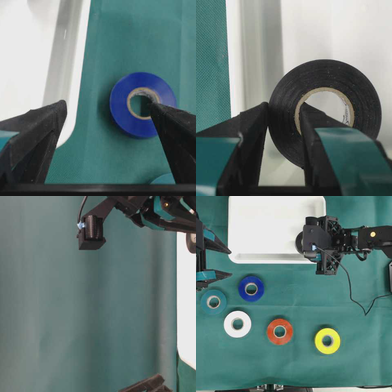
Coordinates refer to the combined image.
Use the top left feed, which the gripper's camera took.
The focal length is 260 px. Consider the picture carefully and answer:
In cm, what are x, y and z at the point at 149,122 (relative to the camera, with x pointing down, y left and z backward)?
(2.6, -5.5, -27.8)

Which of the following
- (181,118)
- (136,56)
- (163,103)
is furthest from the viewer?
(136,56)

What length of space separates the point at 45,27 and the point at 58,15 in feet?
0.08

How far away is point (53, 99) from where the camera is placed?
0.962 ft

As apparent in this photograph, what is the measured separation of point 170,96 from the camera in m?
0.29

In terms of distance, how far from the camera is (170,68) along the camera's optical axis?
31.9 centimetres

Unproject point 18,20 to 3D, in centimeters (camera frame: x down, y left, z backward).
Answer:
(-9.4, 9.7, -31.6)

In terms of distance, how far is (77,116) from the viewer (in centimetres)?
29.0

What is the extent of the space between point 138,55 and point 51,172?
171 mm

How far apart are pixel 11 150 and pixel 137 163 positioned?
204 millimetres

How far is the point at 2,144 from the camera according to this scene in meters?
0.09

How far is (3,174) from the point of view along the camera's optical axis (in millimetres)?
93

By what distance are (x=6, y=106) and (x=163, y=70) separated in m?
0.19

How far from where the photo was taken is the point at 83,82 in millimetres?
303

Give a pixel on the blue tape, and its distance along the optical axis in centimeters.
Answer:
[121,110], 27.9 centimeters

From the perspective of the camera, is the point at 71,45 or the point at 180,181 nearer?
the point at 180,181

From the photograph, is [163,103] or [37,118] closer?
[37,118]

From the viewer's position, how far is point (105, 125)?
0.951 ft
